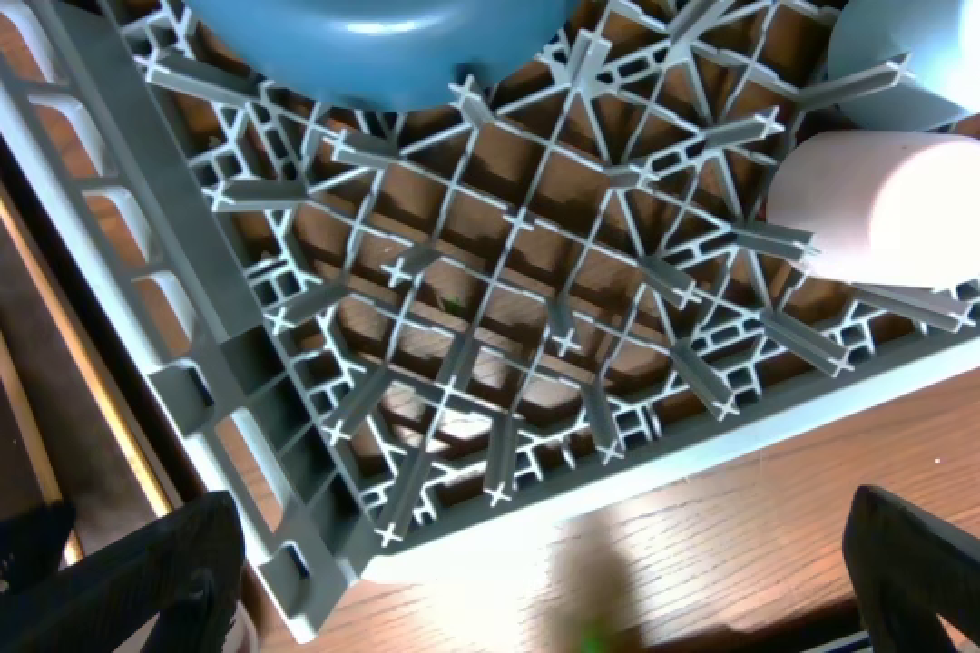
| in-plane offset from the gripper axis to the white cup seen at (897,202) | Right by 13.1 cm; up by 2.2 cm. |
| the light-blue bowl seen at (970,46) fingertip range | 23.6 cm. |
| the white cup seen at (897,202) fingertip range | 19.9 cm. |
